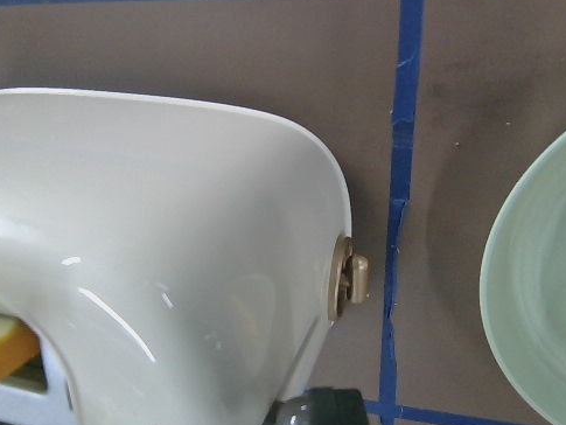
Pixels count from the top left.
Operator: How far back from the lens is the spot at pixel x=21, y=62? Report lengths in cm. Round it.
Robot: ~31 centimeters
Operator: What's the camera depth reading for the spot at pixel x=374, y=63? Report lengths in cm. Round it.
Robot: ~25 centimeters
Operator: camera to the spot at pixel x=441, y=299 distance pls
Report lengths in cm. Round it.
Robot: ~28 centimeters
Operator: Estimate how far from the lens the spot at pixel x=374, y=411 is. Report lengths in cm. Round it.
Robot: ~33 centimeters
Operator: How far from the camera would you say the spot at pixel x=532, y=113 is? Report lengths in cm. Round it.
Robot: ~24 centimeters
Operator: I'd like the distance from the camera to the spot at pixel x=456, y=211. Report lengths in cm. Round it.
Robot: ~26 centimeters
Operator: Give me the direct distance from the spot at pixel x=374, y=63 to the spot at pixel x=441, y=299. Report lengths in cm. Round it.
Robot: ~13 centimeters
